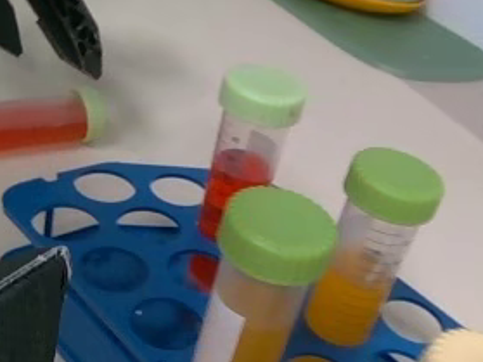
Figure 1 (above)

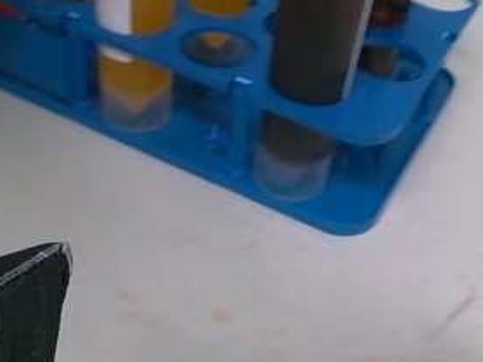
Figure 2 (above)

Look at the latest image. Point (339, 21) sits 20.6 cm from the camera.
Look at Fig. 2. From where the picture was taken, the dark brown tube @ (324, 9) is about 20.4 cm away.
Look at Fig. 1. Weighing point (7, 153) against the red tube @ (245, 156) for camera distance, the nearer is the red tube @ (245, 156).
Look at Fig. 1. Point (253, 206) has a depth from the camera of 20.0 cm.
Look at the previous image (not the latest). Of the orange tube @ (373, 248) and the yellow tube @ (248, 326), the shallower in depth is the yellow tube.
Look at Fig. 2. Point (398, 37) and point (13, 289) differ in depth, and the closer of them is point (13, 289).
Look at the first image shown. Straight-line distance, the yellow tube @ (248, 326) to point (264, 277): 2.2 cm.
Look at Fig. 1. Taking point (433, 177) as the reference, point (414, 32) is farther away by 55.0 cm.
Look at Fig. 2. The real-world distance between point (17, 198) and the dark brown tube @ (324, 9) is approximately 12.3 cm.
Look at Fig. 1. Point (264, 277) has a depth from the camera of 19.1 cm.
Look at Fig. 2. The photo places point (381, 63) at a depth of 26.3 cm.
